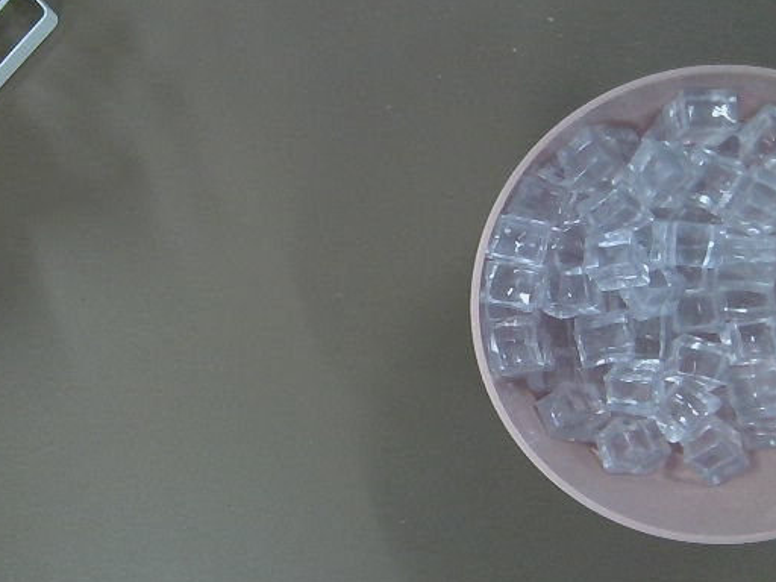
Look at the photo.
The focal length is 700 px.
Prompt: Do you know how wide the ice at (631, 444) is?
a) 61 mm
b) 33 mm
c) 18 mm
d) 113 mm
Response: b

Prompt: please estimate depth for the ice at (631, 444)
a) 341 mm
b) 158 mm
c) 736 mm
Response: a

